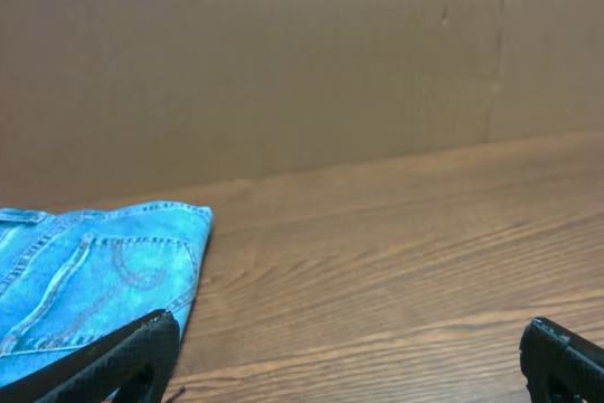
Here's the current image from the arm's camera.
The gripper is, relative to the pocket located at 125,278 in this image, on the right.
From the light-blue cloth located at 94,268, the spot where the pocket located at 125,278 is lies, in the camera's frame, 3.7 cm right, 0.8 cm down and 1.0 cm back.
